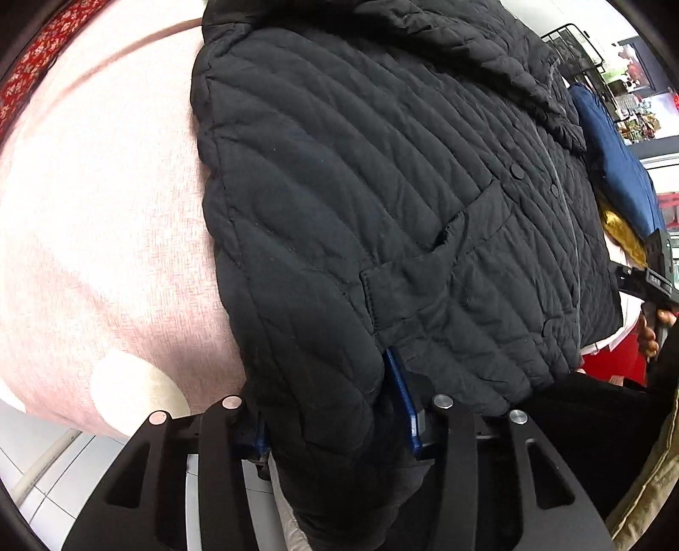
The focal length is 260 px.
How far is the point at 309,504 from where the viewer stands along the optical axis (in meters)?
0.083

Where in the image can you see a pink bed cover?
[98,221]

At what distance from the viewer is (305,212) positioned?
0.338 feet

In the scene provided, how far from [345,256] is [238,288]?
45mm

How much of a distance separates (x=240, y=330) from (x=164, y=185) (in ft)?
0.279

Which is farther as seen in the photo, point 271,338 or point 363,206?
point 363,206

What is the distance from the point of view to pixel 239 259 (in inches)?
3.65

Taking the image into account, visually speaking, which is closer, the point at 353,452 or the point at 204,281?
the point at 353,452

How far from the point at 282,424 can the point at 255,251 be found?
0.066 metres

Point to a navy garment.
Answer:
(615, 161)

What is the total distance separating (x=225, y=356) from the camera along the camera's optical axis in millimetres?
114

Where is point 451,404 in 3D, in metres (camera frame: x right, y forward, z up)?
(0.036, 0.073, -0.038)

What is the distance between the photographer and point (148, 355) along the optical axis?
102 millimetres

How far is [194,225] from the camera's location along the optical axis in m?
0.108

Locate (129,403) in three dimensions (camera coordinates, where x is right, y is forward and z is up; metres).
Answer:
(-0.112, 0.095, -0.062)

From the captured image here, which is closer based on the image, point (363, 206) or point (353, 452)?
point (353, 452)

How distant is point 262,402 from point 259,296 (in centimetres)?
4.0

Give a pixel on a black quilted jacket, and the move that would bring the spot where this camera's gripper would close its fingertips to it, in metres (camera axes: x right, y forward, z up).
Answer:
(361, 191), offset (0.010, -0.016, 0.078)

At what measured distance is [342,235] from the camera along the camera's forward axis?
109 millimetres

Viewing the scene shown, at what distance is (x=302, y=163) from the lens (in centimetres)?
10.5
